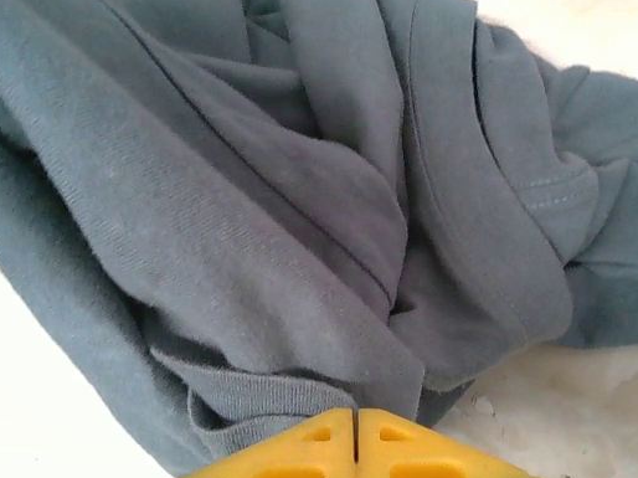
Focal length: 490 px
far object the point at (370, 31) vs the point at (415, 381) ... point at (370, 31)
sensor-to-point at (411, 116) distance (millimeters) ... 192
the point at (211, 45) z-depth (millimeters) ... 205
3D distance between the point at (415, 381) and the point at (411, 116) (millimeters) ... 117
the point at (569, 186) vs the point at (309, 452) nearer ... point at (309, 452)
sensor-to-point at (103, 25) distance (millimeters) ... 124
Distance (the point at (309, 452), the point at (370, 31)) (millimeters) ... 172
